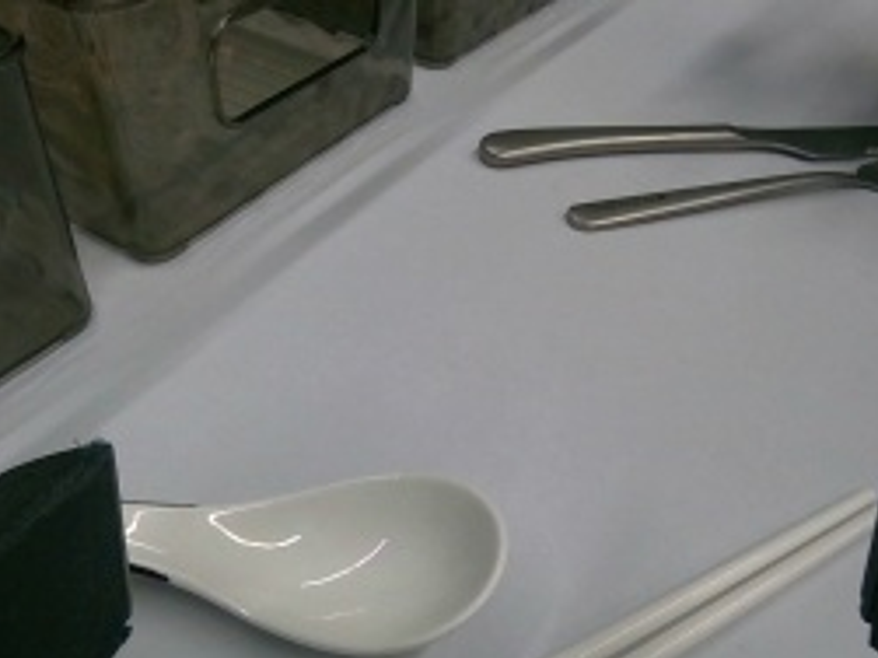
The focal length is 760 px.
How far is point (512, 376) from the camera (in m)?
0.22
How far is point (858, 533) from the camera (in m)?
0.19
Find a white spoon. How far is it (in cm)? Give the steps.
Location: (341, 561)
Endpoints: (183, 587), (507, 552)
Size in the image = sqrt((507 - 183)**2 + (587 - 552)**2) = 326 px
Physical size ~ 6.7 cm
Depth = focal length * physical size / size in the image = 760 * 6.7 / 326 = 15.6 cm
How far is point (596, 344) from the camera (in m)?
0.23
